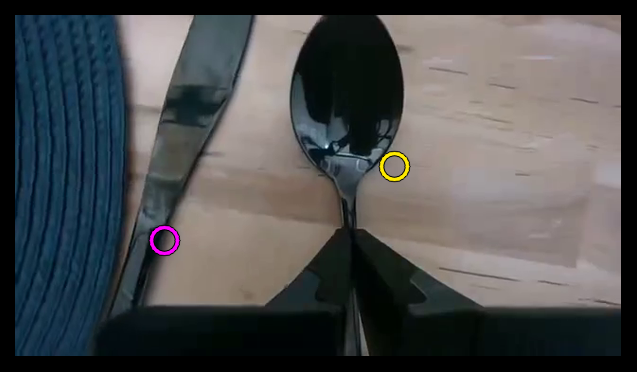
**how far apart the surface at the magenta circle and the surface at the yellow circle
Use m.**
Roughly 0.091 metres.

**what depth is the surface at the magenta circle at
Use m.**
Roughly 0.114 metres.

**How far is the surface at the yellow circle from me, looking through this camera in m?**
Roughly 0.116 metres.

